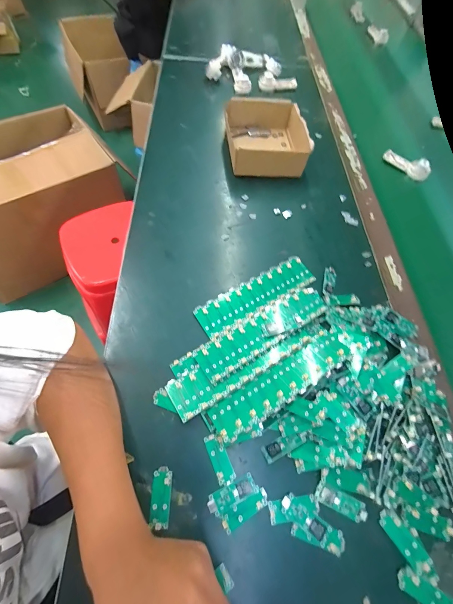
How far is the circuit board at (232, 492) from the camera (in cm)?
28.9
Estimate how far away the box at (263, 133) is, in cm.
54.8
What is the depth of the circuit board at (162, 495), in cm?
28.6
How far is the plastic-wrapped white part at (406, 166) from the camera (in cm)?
57.1
